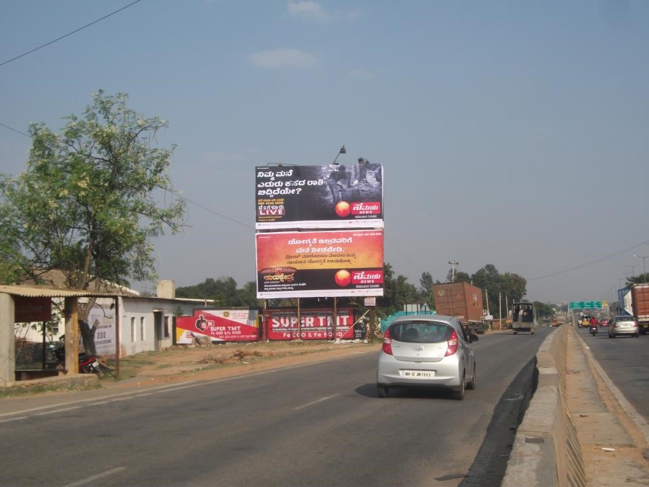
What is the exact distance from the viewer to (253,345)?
152 feet

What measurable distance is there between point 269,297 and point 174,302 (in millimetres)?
7023

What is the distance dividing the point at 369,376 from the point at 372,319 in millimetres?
28693

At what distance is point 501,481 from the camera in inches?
239

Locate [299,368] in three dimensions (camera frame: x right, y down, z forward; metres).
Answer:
(-0.85, 4.34, 23.94)

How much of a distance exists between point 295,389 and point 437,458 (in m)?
8.56

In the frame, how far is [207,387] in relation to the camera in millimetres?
17562

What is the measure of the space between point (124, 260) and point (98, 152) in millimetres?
3869

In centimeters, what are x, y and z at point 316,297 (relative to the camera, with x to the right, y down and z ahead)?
(-49, 338, 4353)

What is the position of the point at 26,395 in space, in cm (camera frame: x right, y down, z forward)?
(-705, 359, 1638)

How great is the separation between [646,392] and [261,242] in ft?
101

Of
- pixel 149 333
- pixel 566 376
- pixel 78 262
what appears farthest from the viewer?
pixel 149 333

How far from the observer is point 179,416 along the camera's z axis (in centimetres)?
1176

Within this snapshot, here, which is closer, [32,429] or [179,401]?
[32,429]

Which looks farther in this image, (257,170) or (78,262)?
(257,170)

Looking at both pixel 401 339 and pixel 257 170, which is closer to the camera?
pixel 401 339

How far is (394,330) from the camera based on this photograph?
13.8 metres

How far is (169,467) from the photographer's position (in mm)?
7531

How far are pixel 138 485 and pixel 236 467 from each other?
1185 mm

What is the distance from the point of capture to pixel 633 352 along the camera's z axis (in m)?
28.5

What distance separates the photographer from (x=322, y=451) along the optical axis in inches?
332

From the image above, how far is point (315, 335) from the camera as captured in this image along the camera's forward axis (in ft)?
159

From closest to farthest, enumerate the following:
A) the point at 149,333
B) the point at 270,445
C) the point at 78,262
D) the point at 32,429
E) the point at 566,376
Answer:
the point at 270,445 < the point at 32,429 < the point at 566,376 < the point at 78,262 < the point at 149,333
